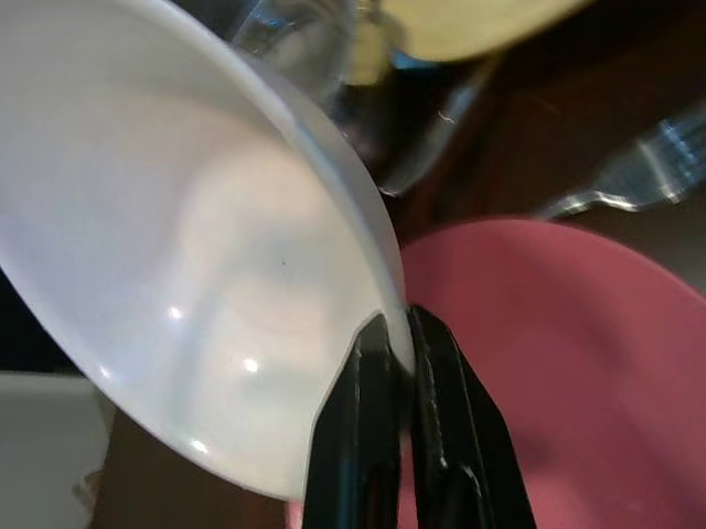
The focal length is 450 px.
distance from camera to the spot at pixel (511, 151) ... 8 inches
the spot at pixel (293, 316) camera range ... 6 inches
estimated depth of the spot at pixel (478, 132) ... 9 inches
